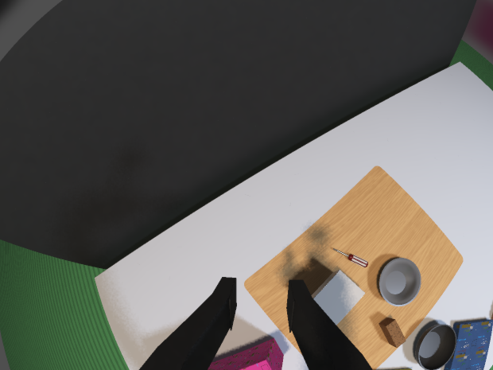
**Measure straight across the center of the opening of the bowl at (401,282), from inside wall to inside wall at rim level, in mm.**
110 mm

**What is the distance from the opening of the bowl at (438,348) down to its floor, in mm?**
45 mm

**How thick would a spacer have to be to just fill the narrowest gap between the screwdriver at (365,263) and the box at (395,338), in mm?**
144 mm

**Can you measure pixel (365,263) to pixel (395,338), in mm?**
201 mm

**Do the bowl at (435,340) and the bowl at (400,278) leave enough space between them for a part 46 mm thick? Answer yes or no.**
Yes

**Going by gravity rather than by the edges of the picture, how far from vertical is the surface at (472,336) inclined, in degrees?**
90 degrees

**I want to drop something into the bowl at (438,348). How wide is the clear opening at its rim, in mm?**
118 mm

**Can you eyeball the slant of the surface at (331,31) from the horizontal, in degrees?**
90 degrees

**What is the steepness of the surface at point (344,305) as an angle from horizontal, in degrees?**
0 degrees

